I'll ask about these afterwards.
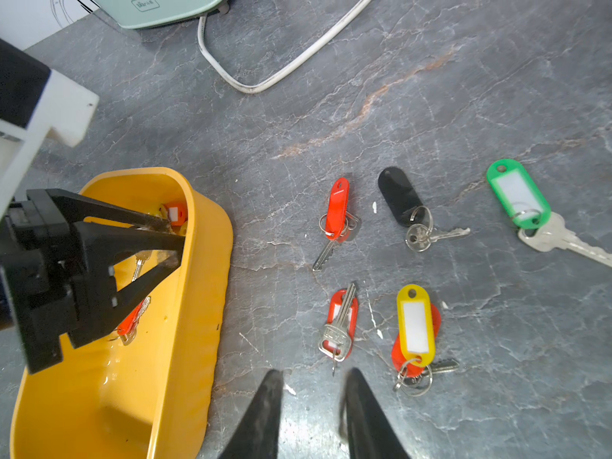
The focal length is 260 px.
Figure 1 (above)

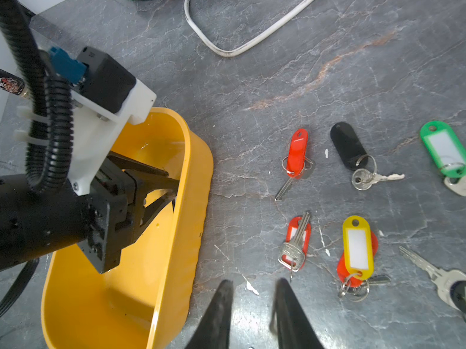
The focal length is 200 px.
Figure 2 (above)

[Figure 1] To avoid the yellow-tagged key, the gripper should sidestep left.
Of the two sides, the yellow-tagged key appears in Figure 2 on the right.
